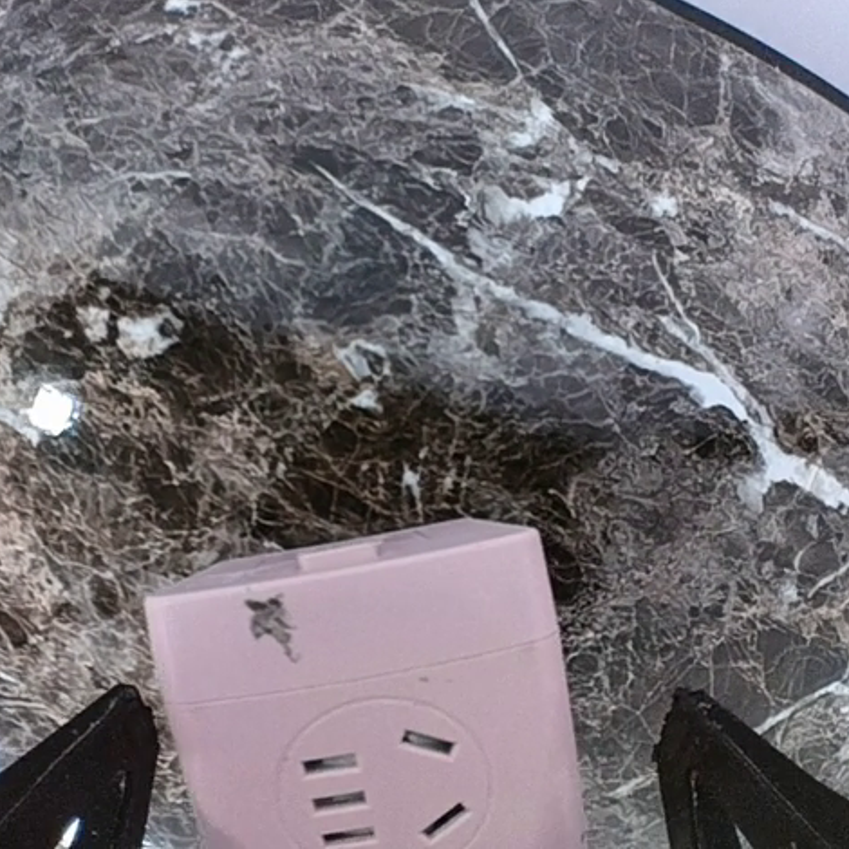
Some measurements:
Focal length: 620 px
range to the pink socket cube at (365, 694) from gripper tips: 2 centimetres
